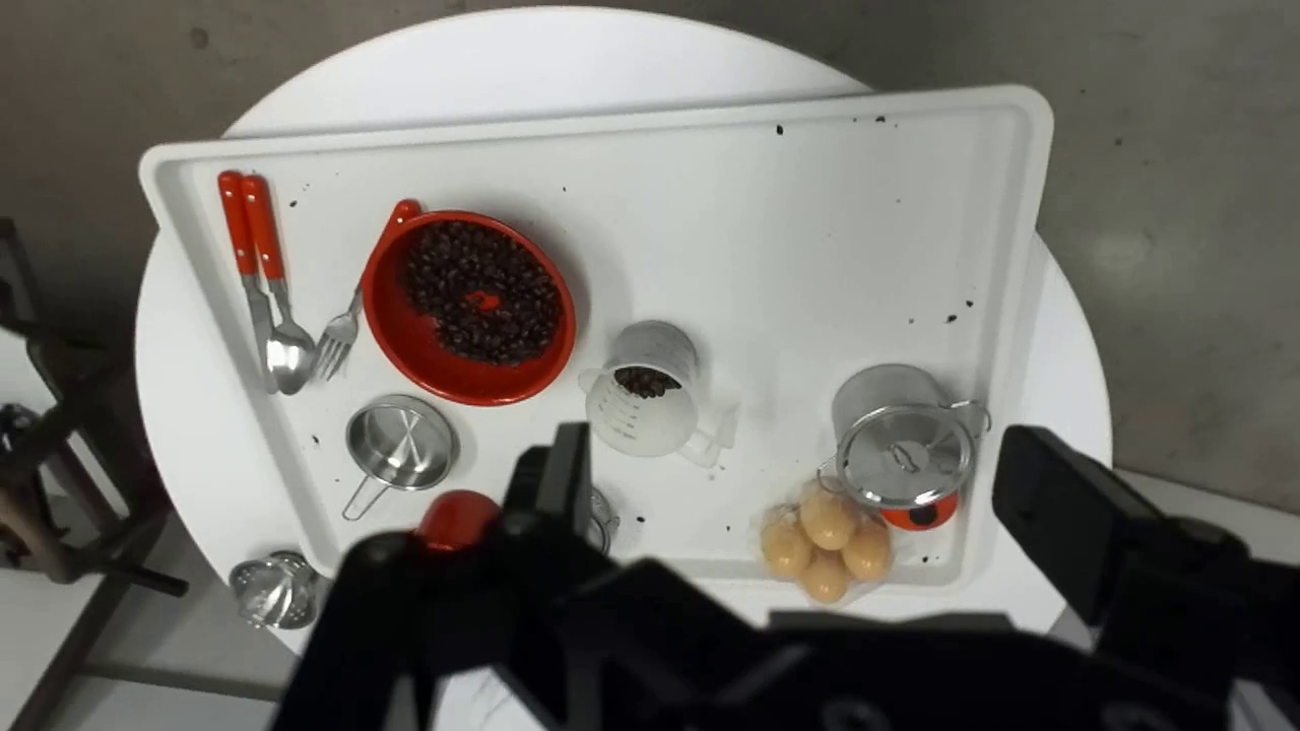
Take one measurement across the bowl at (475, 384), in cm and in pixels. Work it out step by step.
True size ≈ 16.5 cm
Opposite edges: (376, 247), (561, 370)
Size in the image = √((561 − 376)² + (370 − 247)²) = 222 px
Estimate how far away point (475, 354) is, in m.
0.62
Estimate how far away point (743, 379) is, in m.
0.62
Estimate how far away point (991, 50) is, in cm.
114.1
